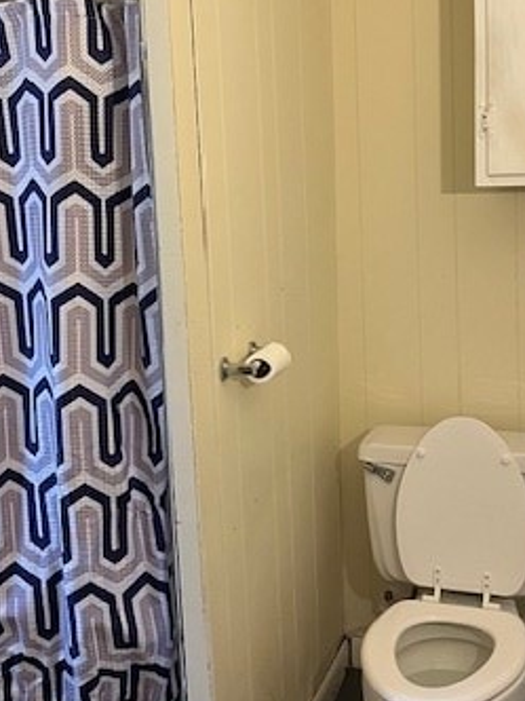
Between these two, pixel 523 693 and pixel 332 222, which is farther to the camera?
pixel 332 222

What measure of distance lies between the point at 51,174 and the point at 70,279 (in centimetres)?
20

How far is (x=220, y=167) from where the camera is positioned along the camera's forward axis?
1.91 m

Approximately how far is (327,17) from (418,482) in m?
1.12

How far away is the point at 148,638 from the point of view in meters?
2.08

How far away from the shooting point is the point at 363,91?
2.47 metres

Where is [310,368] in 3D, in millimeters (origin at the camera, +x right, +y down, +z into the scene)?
(115, 40, 2449)

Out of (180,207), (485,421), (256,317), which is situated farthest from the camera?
(485,421)

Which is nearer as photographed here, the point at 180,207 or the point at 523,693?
the point at 180,207

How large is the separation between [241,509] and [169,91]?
835 mm

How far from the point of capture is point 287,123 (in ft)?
7.28

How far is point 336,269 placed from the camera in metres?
2.60

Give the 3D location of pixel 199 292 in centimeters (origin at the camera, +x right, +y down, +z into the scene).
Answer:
(-11, -10, 185)

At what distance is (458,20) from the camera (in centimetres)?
235

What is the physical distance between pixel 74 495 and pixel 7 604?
31cm

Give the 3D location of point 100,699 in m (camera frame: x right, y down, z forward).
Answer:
(-0.32, 0.69, 2.15)

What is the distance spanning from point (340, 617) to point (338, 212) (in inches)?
41.9

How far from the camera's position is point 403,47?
2.41 meters

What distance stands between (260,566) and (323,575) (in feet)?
1.56

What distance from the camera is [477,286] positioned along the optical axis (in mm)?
2486

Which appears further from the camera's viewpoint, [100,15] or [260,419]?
[260,419]

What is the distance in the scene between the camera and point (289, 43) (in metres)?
2.21

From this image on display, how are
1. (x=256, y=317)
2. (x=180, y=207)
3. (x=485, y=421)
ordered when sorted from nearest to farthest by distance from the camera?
(x=180, y=207), (x=256, y=317), (x=485, y=421)
